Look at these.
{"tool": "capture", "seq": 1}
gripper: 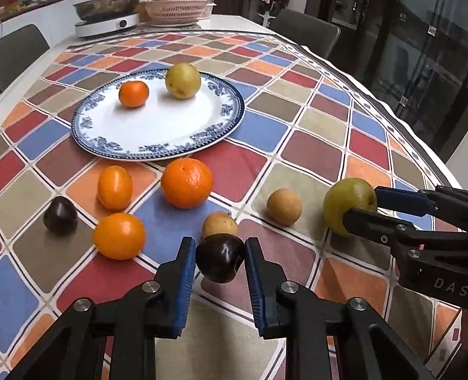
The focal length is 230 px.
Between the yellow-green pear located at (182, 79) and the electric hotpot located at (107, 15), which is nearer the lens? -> The yellow-green pear
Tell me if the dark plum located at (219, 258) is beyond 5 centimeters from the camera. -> Yes
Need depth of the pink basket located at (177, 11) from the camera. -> 56.5 centimeters
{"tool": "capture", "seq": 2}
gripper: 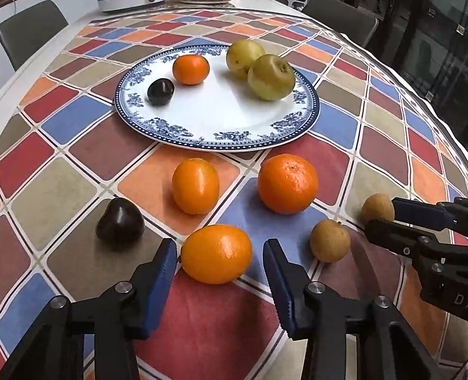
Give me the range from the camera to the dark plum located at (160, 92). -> 19.1 centimeters
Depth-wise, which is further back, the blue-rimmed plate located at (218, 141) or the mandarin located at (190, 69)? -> The mandarin
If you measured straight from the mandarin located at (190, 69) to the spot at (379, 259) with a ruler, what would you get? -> 23.8 centimeters
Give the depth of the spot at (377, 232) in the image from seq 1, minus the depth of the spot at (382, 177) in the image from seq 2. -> -6.8 centimeters
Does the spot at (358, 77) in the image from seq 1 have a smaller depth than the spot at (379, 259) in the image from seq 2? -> No
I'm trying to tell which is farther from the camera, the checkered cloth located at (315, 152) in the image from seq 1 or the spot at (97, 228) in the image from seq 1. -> The checkered cloth located at (315, 152) in the image from seq 1
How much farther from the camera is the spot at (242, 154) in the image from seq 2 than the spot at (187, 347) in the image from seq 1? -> 6.6 centimeters
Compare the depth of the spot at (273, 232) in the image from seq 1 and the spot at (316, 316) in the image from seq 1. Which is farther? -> The spot at (273, 232) in the image from seq 1
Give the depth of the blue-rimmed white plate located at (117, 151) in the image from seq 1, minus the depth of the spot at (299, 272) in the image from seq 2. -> 10.5 centimeters
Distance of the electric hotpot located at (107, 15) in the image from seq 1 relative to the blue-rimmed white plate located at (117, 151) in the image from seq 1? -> 69.4 centimeters
